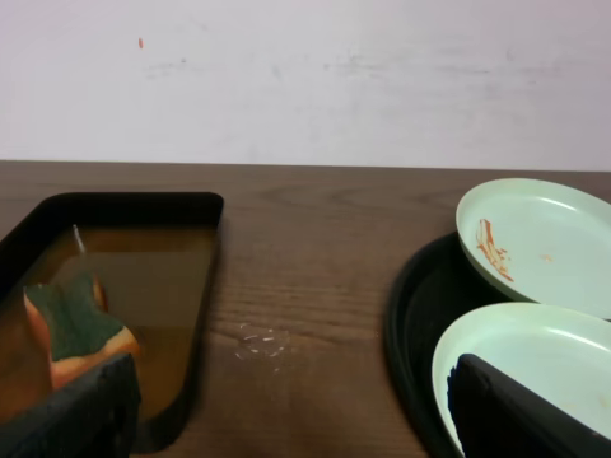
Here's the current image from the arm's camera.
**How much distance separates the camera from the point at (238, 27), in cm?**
Somewhere near 52.1 cm.

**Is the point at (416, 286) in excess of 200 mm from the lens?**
Yes

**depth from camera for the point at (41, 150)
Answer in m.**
The depth is 0.601 m.

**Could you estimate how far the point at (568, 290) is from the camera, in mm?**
The depth is 365 mm.

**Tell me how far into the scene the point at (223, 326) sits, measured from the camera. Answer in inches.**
About 13.1 in from the camera.

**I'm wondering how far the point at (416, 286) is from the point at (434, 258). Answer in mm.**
43 mm or so.

